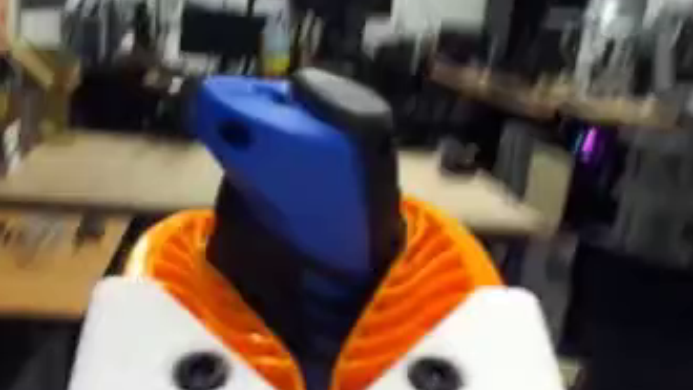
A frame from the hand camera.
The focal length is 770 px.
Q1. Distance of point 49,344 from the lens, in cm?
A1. In camera coordinates, point 49,344 has a depth of 146.5 cm.

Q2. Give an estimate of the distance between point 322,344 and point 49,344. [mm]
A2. The straight-line distance between point 322,344 and point 49,344 is 1446 mm.

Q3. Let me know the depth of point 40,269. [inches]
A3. The depth of point 40,269 is 60.0 in.

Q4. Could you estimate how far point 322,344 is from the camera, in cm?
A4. From where the picture was taken, point 322,344 is about 16.2 cm away.

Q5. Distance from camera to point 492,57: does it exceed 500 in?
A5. No

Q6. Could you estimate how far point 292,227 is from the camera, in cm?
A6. Relative to the camera, point 292,227 sits at a depth of 15.8 cm.

